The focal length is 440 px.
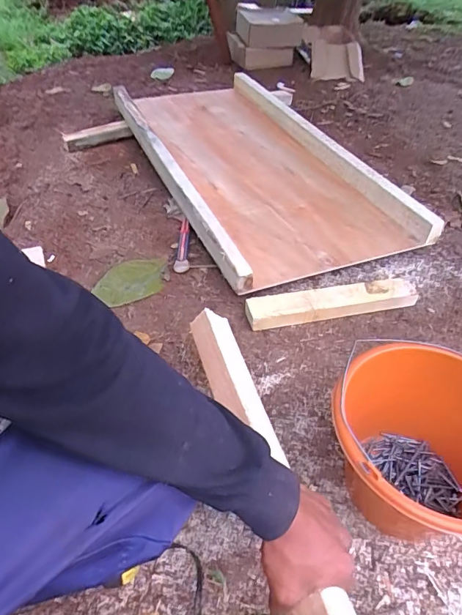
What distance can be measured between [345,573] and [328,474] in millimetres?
234

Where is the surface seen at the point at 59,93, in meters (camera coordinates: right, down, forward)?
(-0.699, -0.875, 1.790)

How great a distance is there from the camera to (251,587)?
0.538 meters

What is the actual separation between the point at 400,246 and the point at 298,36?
1390 millimetres

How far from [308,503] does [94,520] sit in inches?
7.91

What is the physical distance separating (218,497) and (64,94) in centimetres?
187.2

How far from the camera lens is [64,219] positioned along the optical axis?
112.4 centimetres

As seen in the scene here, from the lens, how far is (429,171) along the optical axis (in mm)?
1361

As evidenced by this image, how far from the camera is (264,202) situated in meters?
1.098

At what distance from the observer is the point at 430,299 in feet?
3.053

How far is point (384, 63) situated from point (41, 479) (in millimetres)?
2671

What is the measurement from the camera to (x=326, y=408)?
2.370 feet

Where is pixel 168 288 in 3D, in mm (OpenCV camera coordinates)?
(-131, -39, 919)

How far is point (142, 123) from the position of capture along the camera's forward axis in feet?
4.218

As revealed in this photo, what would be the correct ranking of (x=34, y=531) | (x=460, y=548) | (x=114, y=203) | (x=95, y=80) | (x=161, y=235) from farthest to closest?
1. (x=95, y=80)
2. (x=114, y=203)
3. (x=161, y=235)
4. (x=460, y=548)
5. (x=34, y=531)

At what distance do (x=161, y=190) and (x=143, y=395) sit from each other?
0.918 meters

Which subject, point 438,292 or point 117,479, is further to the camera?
point 438,292

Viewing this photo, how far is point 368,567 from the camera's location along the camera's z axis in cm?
55.8

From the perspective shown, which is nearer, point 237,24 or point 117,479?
point 117,479

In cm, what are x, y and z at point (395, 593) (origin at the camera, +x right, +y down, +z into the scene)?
(20.1, 35.0, 53.7)

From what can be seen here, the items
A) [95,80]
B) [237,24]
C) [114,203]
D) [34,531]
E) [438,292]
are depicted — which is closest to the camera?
[34,531]

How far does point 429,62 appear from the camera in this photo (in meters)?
2.101
